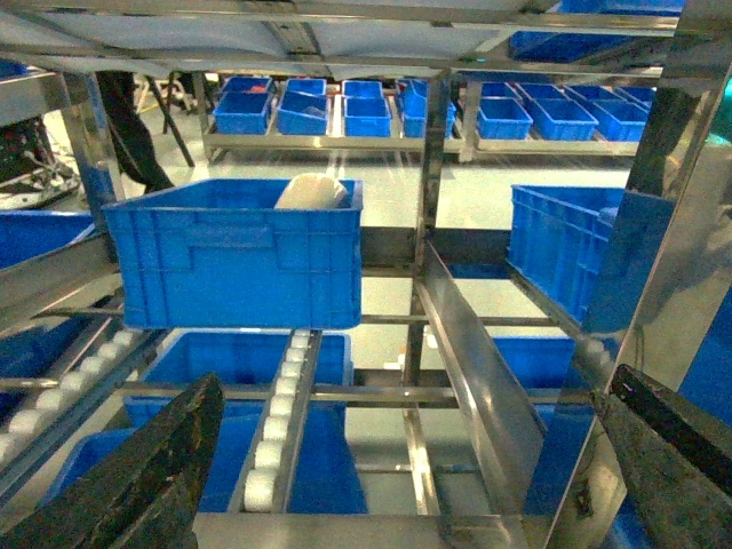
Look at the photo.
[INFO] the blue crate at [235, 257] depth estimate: 59 cm
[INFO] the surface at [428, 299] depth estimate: 87 cm
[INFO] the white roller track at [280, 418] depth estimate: 45 cm
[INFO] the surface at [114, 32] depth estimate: 49 cm
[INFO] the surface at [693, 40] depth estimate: 18 cm
